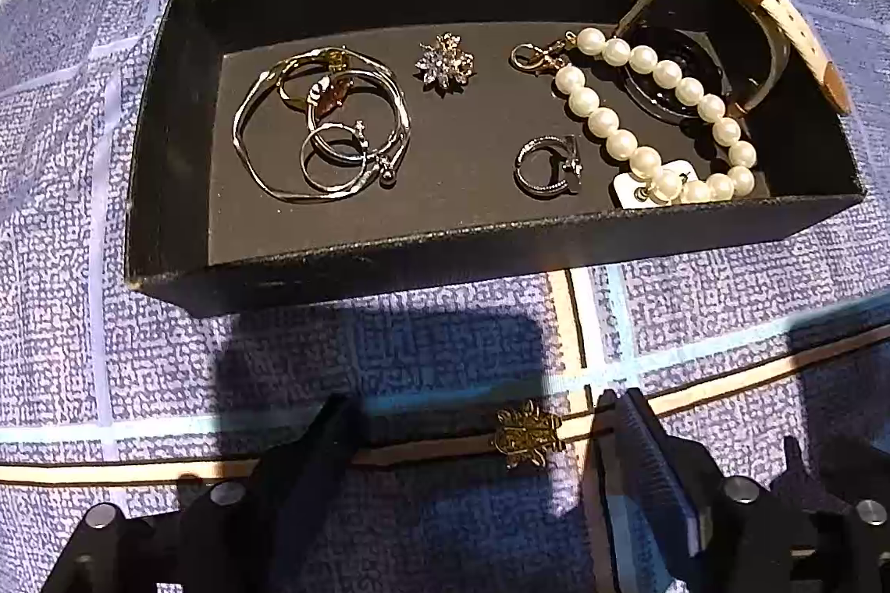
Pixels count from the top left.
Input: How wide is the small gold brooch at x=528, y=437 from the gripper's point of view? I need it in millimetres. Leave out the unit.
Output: 17
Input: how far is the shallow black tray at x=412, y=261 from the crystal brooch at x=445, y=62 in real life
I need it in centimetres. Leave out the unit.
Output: 7
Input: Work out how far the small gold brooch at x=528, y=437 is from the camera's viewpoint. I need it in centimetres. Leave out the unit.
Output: 12
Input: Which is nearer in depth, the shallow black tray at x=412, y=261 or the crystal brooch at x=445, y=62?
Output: shallow black tray
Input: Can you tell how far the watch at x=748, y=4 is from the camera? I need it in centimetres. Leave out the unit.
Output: 10
